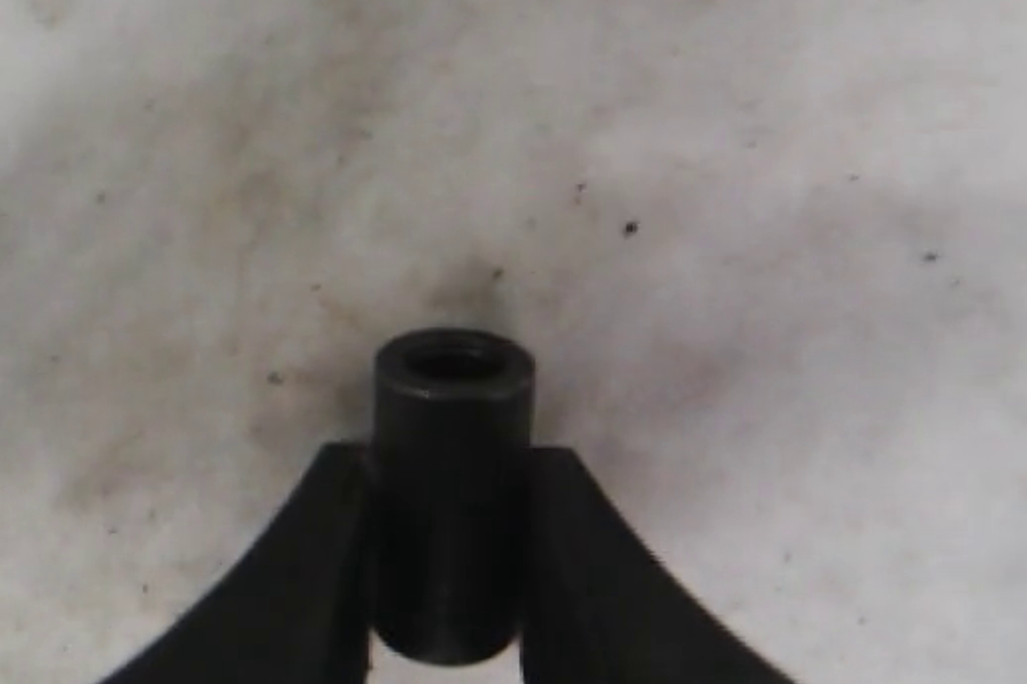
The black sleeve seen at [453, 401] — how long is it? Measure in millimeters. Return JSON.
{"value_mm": 36}
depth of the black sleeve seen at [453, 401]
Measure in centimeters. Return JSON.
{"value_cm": 9.9}
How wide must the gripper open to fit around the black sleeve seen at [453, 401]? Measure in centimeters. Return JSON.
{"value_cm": 1.5}
